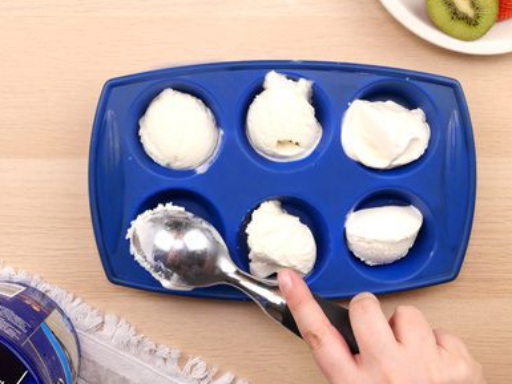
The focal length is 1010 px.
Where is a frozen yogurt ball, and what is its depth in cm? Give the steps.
Position in the image: (283, 120)
Opposite edges: (281, 75), (283, 161)
Apparent size = sqrt((283 - 281)^2 + (161 - 75)^2) = 86 px
Physical size ≈ 6.4 cm
Distance from the camera = focal length * physical size / apparent size = 1010 * 6.4 / 86 = 75.2 cm
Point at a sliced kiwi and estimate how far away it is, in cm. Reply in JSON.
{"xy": [462, 4], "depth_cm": 75.5}
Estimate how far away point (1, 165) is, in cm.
77.5
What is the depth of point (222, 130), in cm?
75.3
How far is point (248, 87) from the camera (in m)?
0.75
